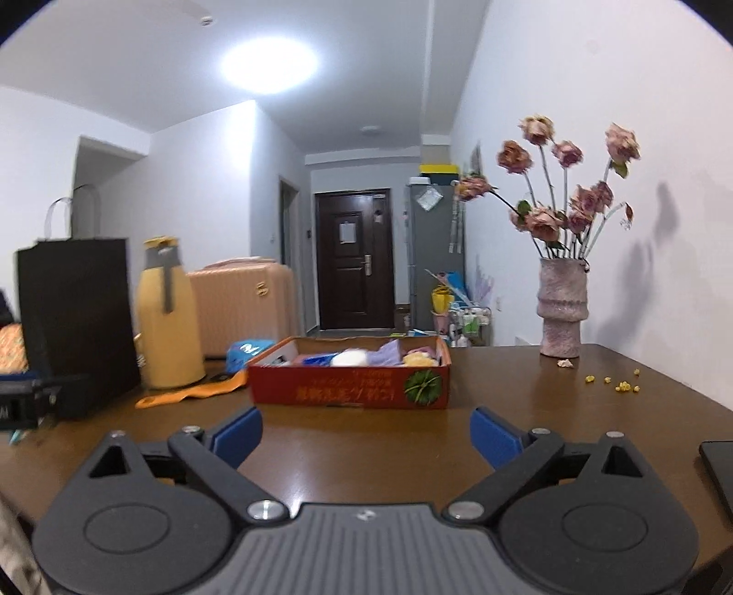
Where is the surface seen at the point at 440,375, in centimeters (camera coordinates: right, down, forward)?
(10.7, 6.5, 48.8)

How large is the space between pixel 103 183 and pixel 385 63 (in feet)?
11.259

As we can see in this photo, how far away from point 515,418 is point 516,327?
4.587ft

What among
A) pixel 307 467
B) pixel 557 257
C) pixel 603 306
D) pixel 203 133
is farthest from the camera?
pixel 203 133

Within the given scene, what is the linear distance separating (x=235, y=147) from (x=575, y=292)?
3.171 m

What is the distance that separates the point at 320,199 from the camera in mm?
4852

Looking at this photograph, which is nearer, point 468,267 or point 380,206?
point 468,267

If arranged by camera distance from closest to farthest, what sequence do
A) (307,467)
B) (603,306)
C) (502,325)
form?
(307,467), (603,306), (502,325)

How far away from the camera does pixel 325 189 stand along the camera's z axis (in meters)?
4.805

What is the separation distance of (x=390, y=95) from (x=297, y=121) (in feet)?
3.703

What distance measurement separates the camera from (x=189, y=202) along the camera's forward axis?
285.2cm

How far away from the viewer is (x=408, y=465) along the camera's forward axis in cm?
35.8

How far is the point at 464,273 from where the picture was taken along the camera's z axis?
3172mm

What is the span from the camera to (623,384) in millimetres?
492

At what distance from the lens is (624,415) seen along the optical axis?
397 millimetres

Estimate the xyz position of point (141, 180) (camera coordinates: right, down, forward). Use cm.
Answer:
(-248.1, -165.2, 286.0)

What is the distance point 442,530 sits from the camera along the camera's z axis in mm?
51

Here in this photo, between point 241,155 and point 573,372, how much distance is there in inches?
125.62

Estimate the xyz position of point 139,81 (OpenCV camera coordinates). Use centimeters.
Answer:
(-191.4, -209.4, 177.3)

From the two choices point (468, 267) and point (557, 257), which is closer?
point (557, 257)

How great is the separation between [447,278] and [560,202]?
1.892 meters

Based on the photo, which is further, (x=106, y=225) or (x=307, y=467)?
(x=106, y=225)

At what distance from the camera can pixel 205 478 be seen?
2.49 inches
